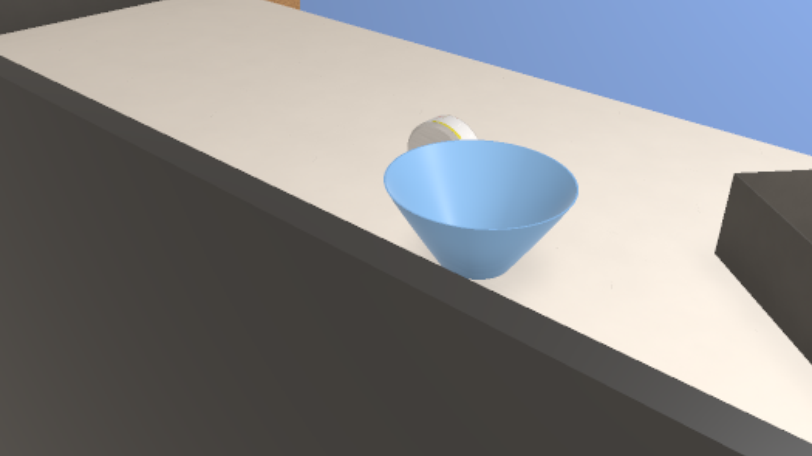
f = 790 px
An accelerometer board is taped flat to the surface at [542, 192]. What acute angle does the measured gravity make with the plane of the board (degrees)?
32
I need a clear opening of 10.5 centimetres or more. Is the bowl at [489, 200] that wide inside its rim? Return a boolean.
true
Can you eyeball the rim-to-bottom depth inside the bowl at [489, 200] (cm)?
8.2
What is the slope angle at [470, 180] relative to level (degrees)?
58
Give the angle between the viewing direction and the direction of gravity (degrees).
59
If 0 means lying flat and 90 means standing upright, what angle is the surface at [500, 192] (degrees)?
58
